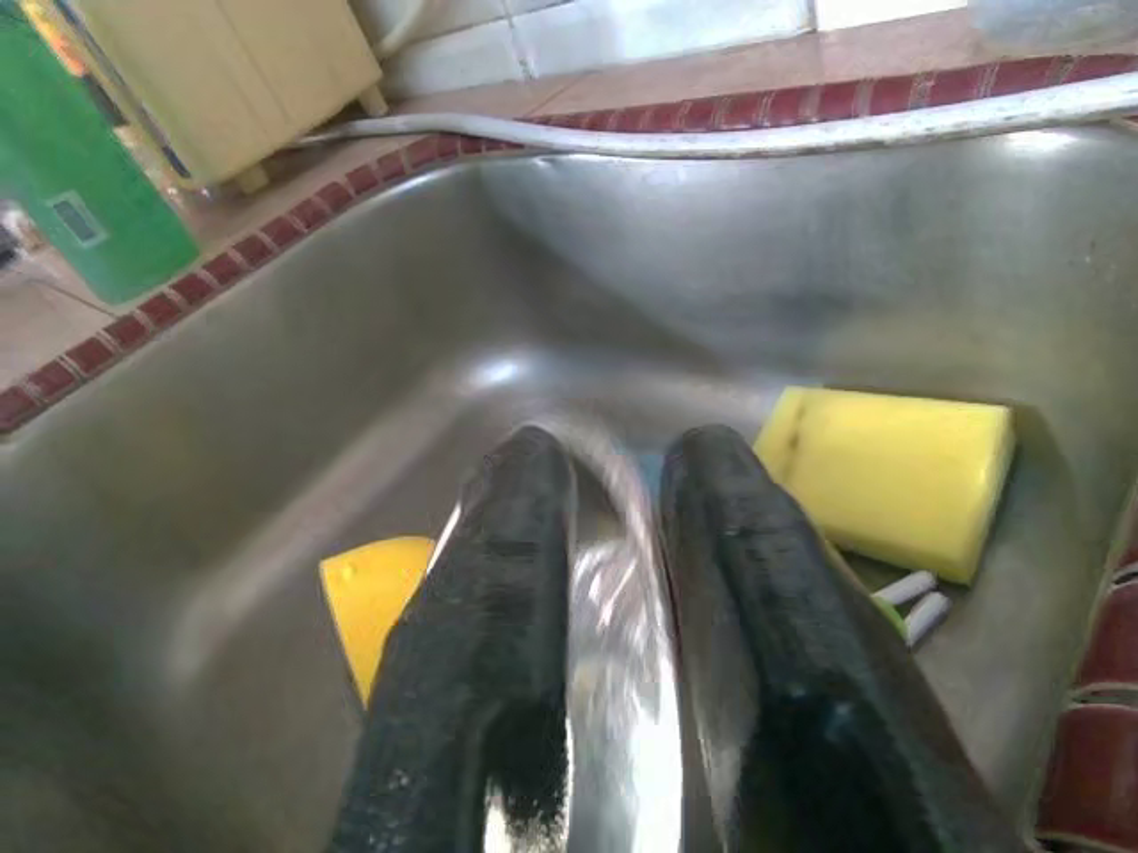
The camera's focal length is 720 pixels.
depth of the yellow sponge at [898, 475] 269 millimetres
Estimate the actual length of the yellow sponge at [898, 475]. 91 millimetres
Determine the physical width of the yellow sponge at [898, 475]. 63 millimetres
